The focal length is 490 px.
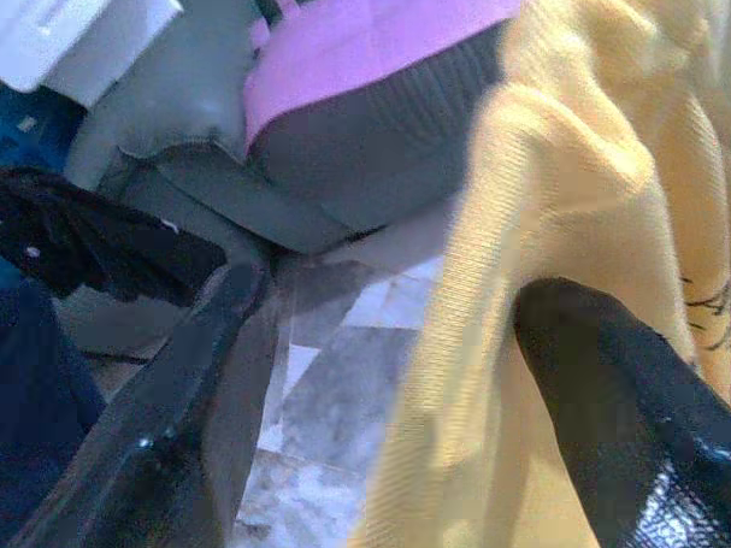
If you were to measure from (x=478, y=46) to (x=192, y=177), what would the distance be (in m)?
0.578

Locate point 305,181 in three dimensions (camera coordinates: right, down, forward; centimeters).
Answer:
(-11.7, -18.0, 94.3)

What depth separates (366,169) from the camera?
935 mm

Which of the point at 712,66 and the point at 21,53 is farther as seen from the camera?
the point at 21,53

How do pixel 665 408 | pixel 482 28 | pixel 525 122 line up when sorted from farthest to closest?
pixel 482 28
pixel 525 122
pixel 665 408

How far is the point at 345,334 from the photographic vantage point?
3.633 feet

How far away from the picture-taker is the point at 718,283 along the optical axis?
0.113m

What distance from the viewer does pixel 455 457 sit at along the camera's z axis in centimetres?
7.6

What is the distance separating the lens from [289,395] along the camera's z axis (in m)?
1.112

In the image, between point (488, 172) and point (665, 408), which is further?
point (488, 172)

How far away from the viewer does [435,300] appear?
3.12 inches

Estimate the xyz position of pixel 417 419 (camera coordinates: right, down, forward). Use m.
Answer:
(0.008, 0.022, 0.075)

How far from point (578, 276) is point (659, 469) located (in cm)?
4.7

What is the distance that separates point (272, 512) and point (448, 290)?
1065 millimetres

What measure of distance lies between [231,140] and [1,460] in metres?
0.584

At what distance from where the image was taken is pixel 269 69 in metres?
0.945

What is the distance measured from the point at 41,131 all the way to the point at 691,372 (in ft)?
4.073

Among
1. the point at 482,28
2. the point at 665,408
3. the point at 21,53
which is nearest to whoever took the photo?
the point at 665,408

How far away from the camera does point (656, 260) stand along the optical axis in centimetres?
9.6

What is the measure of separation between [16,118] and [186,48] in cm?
38.7

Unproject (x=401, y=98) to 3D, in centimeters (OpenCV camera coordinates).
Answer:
(6.0, -29.4, 80.9)

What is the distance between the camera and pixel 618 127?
8.3 cm

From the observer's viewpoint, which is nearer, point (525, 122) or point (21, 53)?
point (525, 122)
